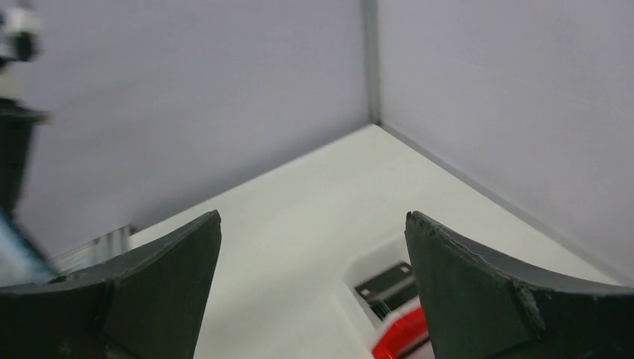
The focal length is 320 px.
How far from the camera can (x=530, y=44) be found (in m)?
0.489

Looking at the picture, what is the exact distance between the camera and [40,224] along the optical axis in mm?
688

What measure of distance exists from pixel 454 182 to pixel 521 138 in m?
0.171

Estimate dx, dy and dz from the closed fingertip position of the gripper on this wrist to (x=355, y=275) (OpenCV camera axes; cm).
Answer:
(6.9, 14.4, 39.7)

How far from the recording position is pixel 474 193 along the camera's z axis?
674mm

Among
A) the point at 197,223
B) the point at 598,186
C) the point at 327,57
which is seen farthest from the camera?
the point at 327,57

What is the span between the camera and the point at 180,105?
0.692 metres

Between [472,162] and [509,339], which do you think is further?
[472,162]

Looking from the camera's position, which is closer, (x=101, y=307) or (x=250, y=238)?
(x=101, y=307)

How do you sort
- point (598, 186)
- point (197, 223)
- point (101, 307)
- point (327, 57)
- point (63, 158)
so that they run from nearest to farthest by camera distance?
point (101, 307), point (197, 223), point (598, 186), point (63, 158), point (327, 57)

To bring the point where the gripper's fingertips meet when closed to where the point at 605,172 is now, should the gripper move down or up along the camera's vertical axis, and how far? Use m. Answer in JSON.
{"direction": "up", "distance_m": 0.029}

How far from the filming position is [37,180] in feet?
2.103

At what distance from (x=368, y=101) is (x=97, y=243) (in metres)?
0.776

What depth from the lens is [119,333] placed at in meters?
0.072

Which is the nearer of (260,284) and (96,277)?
(96,277)

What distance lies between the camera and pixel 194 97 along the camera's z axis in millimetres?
699

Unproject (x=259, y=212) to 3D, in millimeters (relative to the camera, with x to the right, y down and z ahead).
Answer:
(-129, 72, 740)

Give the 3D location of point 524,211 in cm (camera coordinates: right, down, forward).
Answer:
(40.5, 5.9, 62.1)

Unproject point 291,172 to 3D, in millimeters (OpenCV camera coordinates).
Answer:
(-62, -21, 830)

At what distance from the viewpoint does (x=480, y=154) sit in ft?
2.184

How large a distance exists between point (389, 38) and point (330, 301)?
0.600m

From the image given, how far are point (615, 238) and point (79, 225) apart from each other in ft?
3.380

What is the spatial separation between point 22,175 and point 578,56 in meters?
0.650

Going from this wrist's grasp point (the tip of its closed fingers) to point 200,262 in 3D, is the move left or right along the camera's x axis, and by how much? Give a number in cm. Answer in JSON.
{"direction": "left", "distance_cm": 4.2}

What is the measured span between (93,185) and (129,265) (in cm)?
75.1

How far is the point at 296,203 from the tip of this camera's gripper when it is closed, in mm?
595

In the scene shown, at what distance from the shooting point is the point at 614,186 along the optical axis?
471 mm
